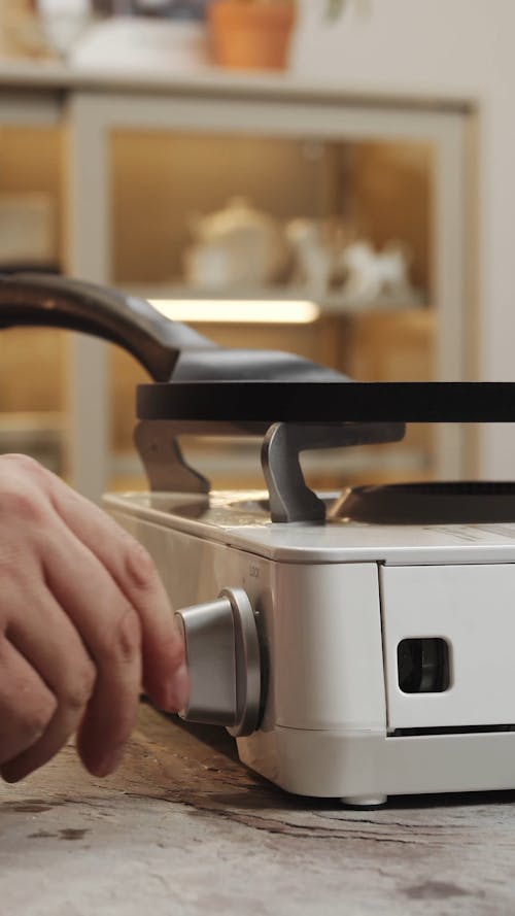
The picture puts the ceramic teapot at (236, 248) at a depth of 3.2 m.
